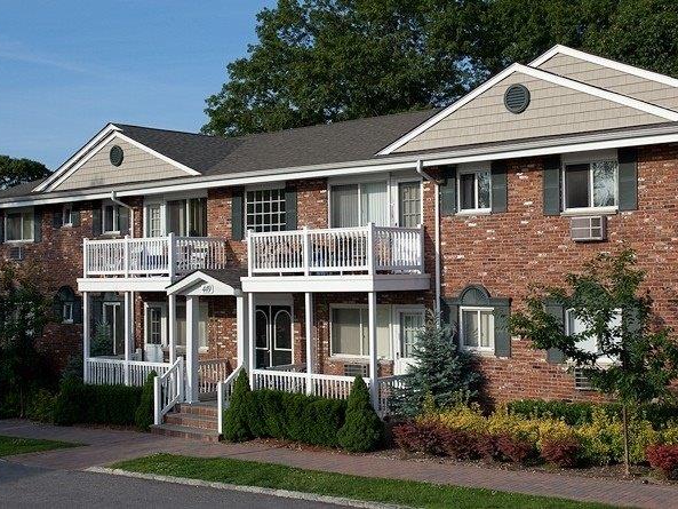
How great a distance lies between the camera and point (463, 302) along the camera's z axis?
20.4 metres

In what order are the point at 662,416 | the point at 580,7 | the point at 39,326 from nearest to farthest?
1. the point at 662,416
2. the point at 39,326
3. the point at 580,7

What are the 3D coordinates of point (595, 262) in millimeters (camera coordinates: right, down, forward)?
(4493, 141, 17790)

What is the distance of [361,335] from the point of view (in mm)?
22434

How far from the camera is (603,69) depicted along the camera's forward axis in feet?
64.0

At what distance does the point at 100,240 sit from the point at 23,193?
4474 millimetres

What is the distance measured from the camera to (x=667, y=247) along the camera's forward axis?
17761 millimetres

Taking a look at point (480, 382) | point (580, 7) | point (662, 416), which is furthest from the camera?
point (580, 7)

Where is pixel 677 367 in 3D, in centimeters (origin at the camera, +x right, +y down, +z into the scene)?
(515, 172, 1538)

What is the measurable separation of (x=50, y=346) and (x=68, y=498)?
13.8 m

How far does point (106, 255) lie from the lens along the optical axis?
2547 centimetres

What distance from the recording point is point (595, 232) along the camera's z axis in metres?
18.4

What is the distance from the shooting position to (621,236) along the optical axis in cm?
1832

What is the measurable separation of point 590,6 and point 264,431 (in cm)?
2461

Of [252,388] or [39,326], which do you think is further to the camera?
[39,326]

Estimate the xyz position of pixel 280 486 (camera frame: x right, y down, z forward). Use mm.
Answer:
(-903, 3600, 15893)

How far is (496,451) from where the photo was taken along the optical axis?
1695cm

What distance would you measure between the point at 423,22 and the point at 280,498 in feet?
111

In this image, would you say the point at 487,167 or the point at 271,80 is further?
the point at 271,80

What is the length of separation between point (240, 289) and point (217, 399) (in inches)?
98.9

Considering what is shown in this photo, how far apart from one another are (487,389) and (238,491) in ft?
19.8

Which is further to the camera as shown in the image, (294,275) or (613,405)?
(294,275)

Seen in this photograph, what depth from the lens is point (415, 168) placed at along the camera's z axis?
2096 cm
